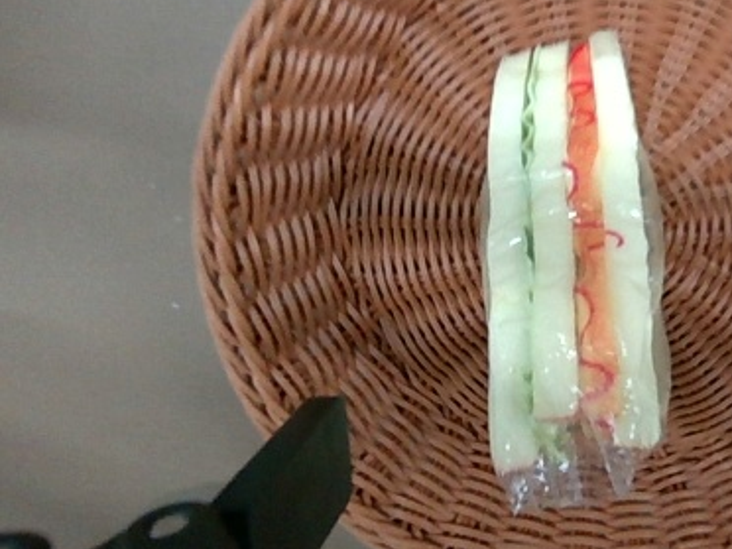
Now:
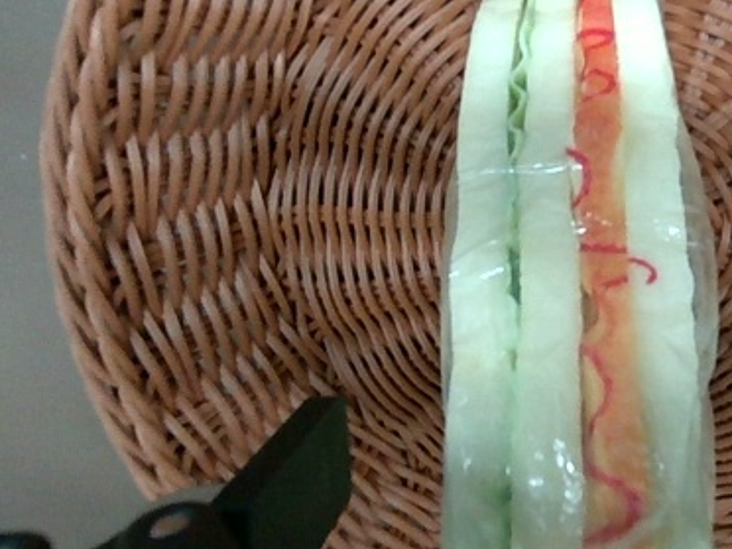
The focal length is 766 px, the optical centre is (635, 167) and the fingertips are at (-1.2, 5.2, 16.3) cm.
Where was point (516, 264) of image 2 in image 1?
[530, 237]
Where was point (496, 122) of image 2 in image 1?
[514, 146]
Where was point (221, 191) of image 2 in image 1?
[308, 205]
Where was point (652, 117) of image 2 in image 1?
[620, 140]
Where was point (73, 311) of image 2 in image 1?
[210, 289]
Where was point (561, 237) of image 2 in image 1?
[560, 218]
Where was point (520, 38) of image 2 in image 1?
[528, 89]
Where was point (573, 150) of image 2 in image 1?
[567, 162]
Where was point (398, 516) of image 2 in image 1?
[438, 452]
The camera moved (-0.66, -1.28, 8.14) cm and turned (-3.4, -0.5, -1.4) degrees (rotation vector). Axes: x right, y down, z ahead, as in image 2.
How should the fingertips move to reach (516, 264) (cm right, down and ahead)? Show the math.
In image 1: (530, 237)
Lens distortion: small
Corrected for the turn = (530, 237) rotated by (3.4, 0.5, 1.4) degrees = (536, 189)
Disparity in y = 189 - 264 = -75 px
Pixels from centre = 189 - 167 = 22 px
Depth = (focal length * move down - pixels from centre * move ahead) / disparity = (766 * (-1.28) - 22 * 8.14) / (-75) = (-980.48 - 179.08) / (-75) = -1159.56 / (-75) = 15.5 cm
Right of the camera = (x - centre x) * depth / focal length = (516 - 635) * 15.5 / 766 = -2.4 cm
Down from the camera = (y - centre y) * depth / focal length = (264 - 167) * 15.5 / 766 = 2.0 cm
Offset = (right, down, depth) - fingertips = (-2.4, 2.0, 15.5) - (-1.2, 5.2, 16.3) = (-1.2, -3.2, -0.8) cm
Between the fingers? no
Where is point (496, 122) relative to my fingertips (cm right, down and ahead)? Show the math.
In image 1: (514, 146)
Lens distortion: small, but the point shifts too little to triangulate reliably
Depth ≈ 16.6 cm
Right of the camera = (x - centre x) * depth / focal length = (496 - 635) * 16.6 / 766 = -3.0 cm
Down from the camera = (y - centre y) * depth / focal length = (122 - 167) * 16.6 / 766 = -1.0 cm
Offset = (right, down, depth) - fingertips = (-3.0, -1.0, 16.6) - (-1.2, 5.2, 16.3) = (-1.8, -6.2, 0.3) cm
Between the fingers? no
